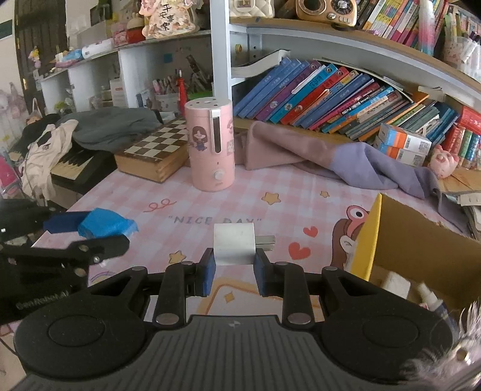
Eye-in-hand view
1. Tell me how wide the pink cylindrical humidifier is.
roughly 3.1 inches
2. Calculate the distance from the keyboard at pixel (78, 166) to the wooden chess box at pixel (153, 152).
Around 10.4 inches, point to point.
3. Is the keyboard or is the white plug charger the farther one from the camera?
The keyboard sits farther back.
